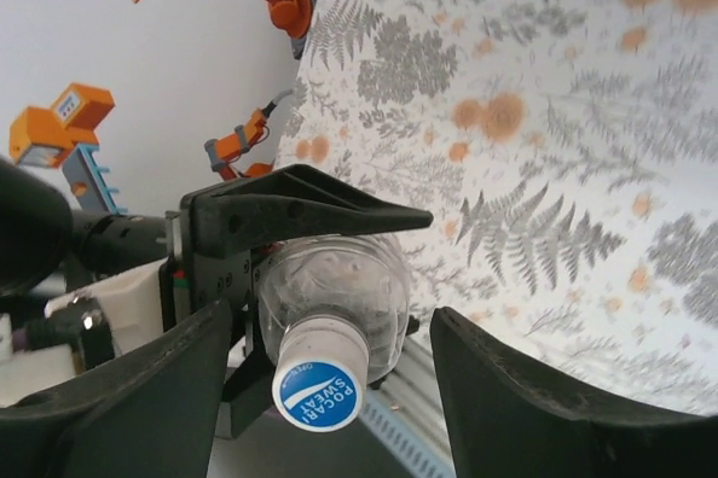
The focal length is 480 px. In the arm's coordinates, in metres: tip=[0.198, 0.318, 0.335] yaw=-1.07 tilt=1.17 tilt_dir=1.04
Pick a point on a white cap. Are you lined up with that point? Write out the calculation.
White cap: at (318, 386)
Spot straight below the gripper: (665, 292)
Gap right in the picture ≈ -0.001 m
Gap up in the picture ≈ -0.022 m
Picture right, in the arm's axes = (cos(yaw), sin(yaw)) = (cos(-1.07), sin(-1.07)) = (0.480, -0.877)
Picture up, in the arm's axes = (-sin(yaw), cos(yaw)) = (0.877, 0.480)
Move = gap right × picture right + gap up × picture up = -0.001 × (0.480, -0.877) + (-0.022) × (0.877, 0.480) = (-0.020, -0.010) m
New position = tip + move = (0.198, 0.318) + (-0.020, -0.010) = (0.178, 0.308) m
Distance to move = √((-0.020)² + (-0.010)²) = 0.022 m
Lined up (within 0.02 m)? 0.022 ≥ 0.02, so no
